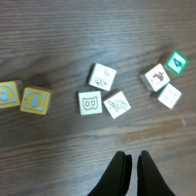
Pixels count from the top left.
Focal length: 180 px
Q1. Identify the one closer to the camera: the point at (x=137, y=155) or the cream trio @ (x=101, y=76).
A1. The cream trio @ (x=101, y=76)

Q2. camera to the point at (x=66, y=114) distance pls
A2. 27.3 cm

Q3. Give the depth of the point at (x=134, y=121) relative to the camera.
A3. 28.7 cm

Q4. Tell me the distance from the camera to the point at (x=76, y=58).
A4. 26.3 cm

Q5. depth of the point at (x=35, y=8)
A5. 24.9 cm

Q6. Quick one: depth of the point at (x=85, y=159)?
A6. 28.8 cm

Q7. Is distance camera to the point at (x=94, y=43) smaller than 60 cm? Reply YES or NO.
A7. YES

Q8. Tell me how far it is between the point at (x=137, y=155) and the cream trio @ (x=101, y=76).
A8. 15.3 cm

